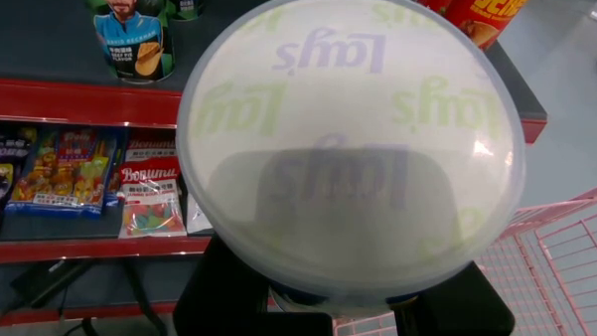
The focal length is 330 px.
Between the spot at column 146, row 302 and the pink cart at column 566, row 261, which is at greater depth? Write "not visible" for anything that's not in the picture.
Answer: the pink cart at column 566, row 261
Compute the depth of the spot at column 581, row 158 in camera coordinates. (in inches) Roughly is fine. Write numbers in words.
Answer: seventy-two inches
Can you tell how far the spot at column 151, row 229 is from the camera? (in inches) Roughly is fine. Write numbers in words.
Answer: twenty-six inches
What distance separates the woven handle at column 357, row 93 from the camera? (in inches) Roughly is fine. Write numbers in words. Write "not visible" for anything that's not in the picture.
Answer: not visible
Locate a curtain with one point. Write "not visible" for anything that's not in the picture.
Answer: not visible
